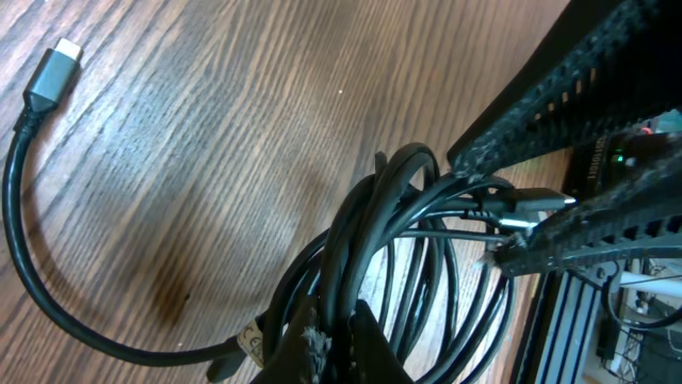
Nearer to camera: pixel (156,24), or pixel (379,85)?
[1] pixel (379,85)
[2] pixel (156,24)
[2]
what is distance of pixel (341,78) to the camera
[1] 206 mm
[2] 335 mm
[1]
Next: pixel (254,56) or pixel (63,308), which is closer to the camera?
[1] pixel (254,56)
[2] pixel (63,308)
[2]
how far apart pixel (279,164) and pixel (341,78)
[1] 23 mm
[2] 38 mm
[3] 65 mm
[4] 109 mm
[3]
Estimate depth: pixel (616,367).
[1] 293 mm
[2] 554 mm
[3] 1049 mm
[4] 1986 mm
[4]
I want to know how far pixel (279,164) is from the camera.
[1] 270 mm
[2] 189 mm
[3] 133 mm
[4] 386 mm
[2]
